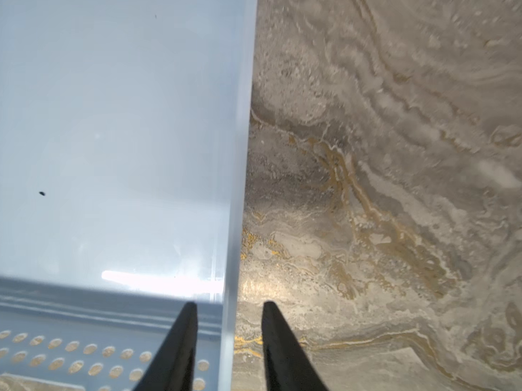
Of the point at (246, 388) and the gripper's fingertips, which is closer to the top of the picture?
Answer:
the gripper's fingertips
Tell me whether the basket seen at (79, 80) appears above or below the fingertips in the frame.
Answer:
above
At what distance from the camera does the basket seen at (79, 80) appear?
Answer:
0.192 m
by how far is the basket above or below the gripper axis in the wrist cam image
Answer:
0.070 m up
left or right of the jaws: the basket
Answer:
left
